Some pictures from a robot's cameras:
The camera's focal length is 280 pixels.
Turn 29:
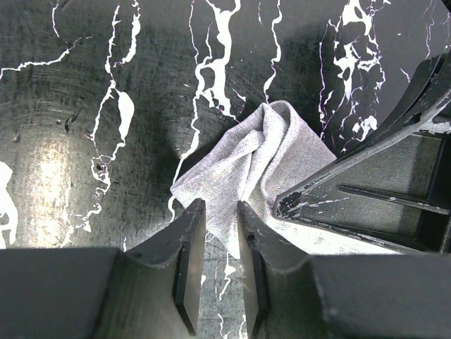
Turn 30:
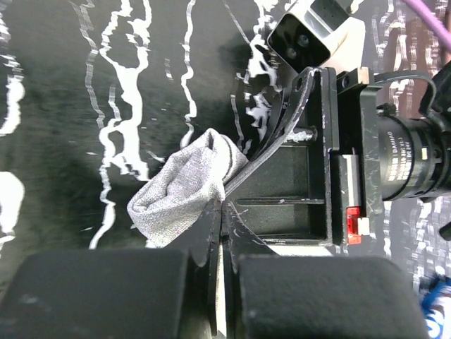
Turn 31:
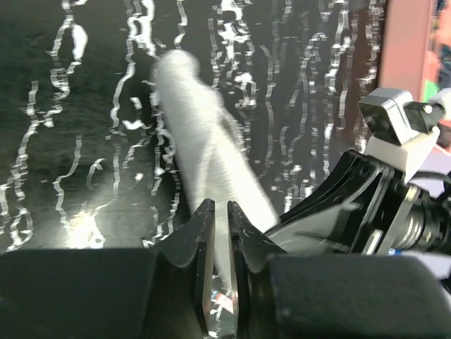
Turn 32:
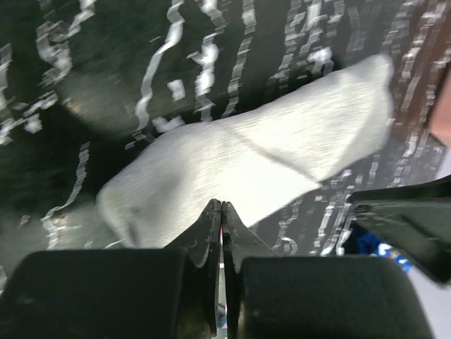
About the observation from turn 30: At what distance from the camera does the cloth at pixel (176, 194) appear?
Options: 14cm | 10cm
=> 14cm
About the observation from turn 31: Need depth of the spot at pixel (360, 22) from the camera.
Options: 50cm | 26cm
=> 50cm
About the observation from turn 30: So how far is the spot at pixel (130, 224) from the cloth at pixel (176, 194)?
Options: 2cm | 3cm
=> 3cm
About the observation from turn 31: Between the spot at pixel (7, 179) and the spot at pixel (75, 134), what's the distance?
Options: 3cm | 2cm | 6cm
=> 6cm
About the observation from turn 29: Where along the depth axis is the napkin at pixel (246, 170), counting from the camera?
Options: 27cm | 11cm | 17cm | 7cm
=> 17cm
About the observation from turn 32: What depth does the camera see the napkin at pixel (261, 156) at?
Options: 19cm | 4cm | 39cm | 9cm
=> 19cm
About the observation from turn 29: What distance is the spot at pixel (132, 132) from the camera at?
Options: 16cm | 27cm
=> 16cm
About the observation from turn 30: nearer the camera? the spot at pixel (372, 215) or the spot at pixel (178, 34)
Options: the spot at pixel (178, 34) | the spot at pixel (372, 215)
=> the spot at pixel (372, 215)
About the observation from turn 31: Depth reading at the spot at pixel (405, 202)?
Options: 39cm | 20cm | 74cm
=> 20cm
